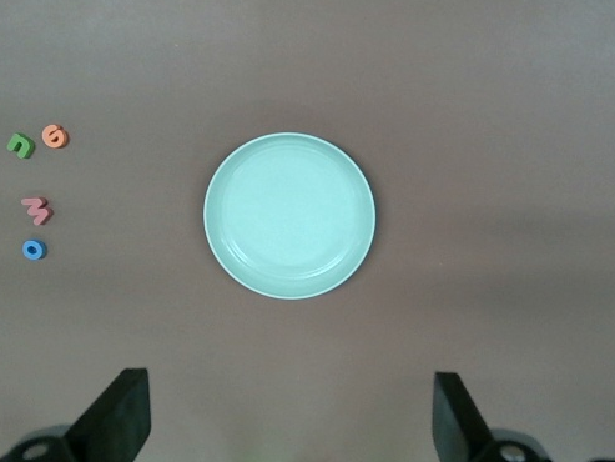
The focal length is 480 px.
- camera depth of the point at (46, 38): 547 millimetres
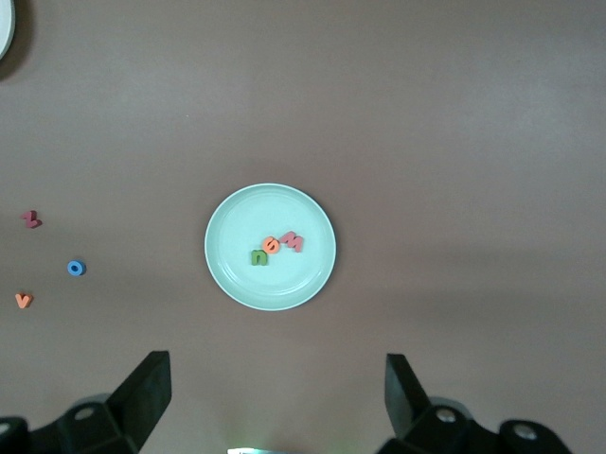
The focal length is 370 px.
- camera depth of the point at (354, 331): 603 millimetres
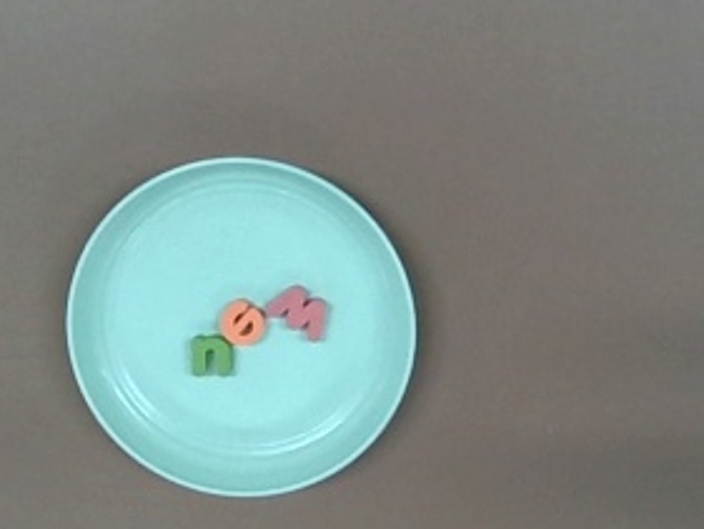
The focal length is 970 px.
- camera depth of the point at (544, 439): 584 millimetres
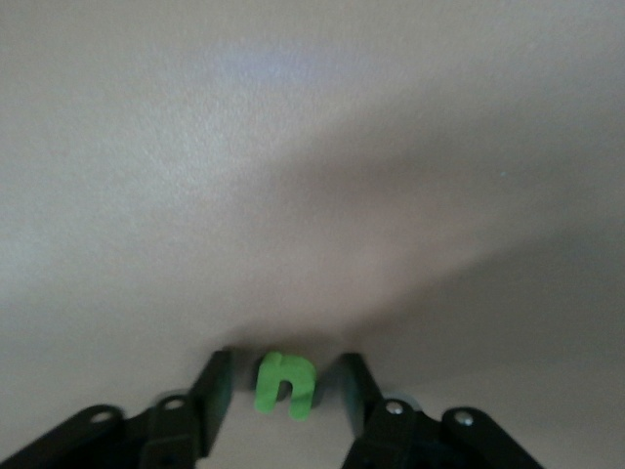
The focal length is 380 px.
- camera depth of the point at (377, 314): 149 millimetres
